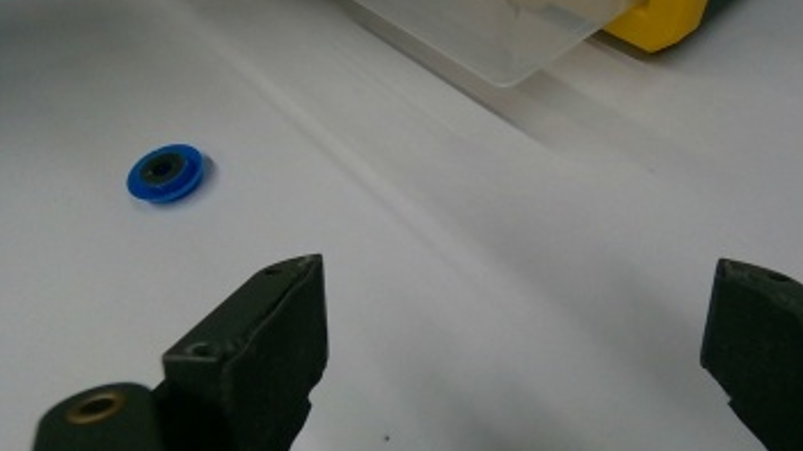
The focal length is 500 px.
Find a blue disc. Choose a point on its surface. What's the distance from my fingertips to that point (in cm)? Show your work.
Where the fingertips would meet: pixel (505, 283), depth ≈ 11.2 cm
Blue disc: pixel (168, 170), depth ≈ 20.1 cm
Forward = object depth − fingertip depth = 20.1 − 11.2 = 8.9 cm
Right of the fingertips ≈ -13.0 cm
Down from the fingertips ≈ -3.9 cm
Distance = √(forward² + right² + down²) = √(8.9² + (-13.0)² + (-3.9)²) = 16.2 cm
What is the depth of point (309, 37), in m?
0.252
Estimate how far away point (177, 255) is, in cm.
18.3
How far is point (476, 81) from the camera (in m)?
0.224
